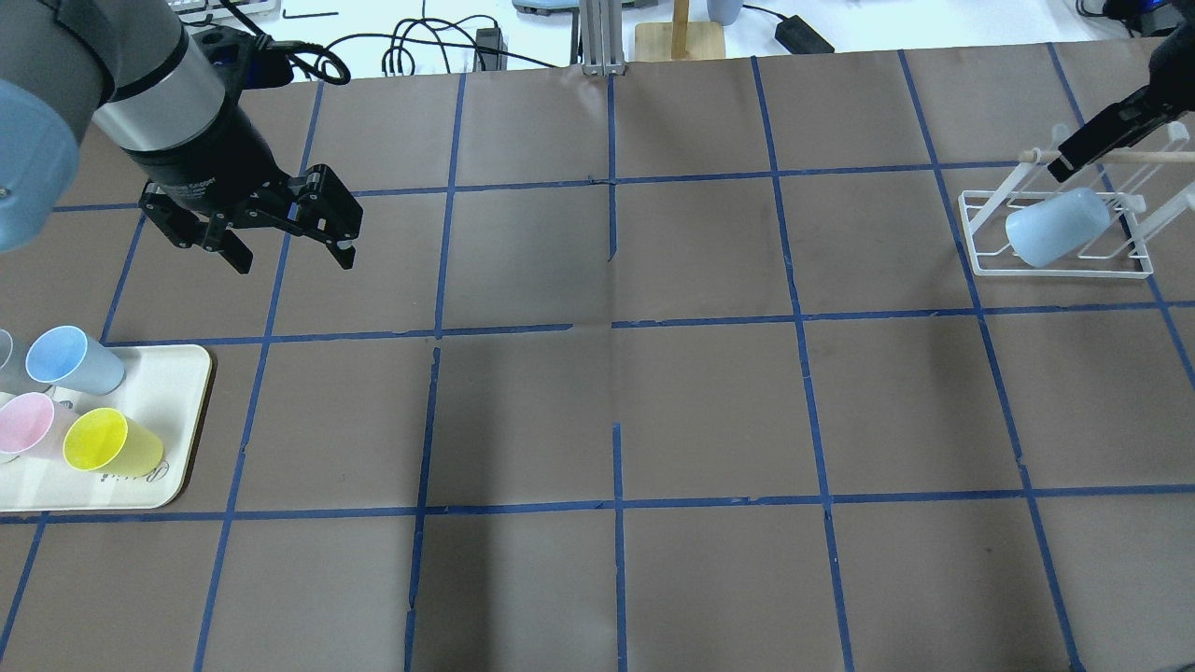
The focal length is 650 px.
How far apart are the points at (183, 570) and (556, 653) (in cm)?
45.9
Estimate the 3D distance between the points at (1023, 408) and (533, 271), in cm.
65.5
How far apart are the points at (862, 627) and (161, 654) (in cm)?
78.9
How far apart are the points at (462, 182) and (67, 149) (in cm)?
72.4
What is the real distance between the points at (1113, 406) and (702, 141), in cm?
64.3
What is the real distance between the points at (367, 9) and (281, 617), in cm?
110.9
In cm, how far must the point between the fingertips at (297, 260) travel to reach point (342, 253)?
5.3
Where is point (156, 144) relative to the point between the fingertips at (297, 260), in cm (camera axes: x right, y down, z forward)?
-0.5, -5.1, -17.2
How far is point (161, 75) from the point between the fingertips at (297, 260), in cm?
21.6
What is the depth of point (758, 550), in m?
0.756
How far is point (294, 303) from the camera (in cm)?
92.7
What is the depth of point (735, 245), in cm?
92.2
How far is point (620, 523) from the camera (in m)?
0.774
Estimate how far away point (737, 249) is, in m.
0.919
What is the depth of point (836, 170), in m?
0.963
